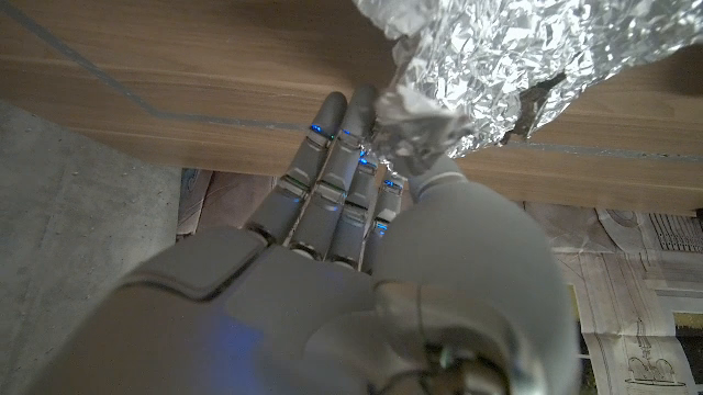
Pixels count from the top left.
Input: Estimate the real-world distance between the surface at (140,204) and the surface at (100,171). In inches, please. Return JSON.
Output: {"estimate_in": 4.1}
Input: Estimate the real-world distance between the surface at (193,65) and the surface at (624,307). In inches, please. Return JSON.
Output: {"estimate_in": 31.9}
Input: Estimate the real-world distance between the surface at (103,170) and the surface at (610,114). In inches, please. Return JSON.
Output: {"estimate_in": 30.4}
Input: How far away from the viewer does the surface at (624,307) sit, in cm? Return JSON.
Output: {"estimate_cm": 49.6}
